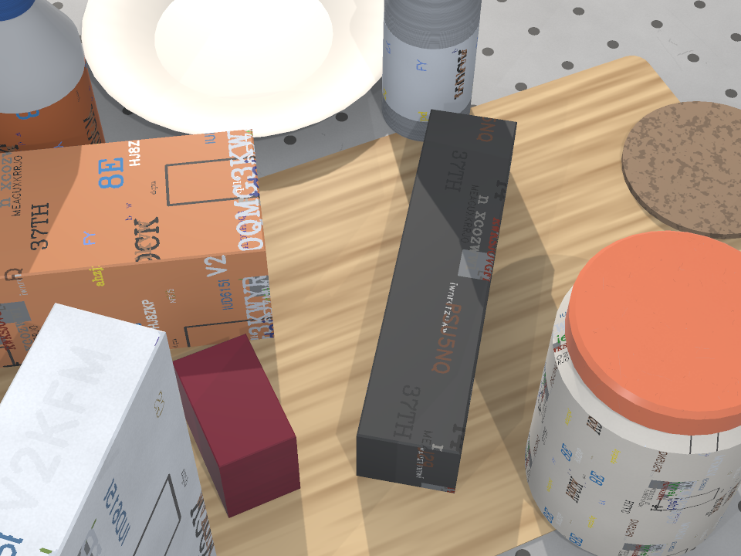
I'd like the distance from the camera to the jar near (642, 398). 16.6 inches.
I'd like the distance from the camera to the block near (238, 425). 19.6 inches.
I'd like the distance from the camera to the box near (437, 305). 21.5 inches.
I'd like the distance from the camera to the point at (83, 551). 13.6 inches.
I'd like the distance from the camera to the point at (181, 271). 20.8 inches.
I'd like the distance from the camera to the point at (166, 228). 20.8 inches.
